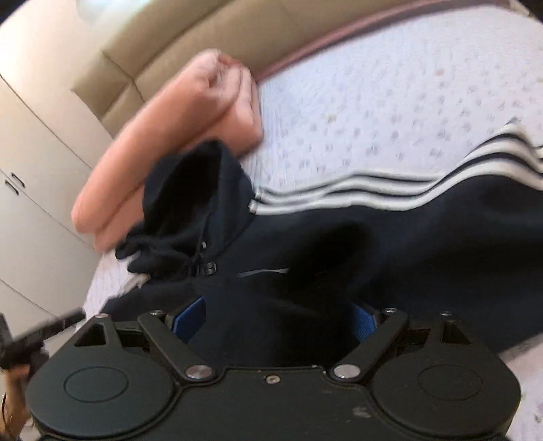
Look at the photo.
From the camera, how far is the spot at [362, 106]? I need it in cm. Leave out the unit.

35.5

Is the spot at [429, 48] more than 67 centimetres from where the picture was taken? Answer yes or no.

no

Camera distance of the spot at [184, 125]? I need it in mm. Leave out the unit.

441

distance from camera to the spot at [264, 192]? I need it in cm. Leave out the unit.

32.9

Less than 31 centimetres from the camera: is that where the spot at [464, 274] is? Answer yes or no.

yes

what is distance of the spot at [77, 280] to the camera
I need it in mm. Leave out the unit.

1081

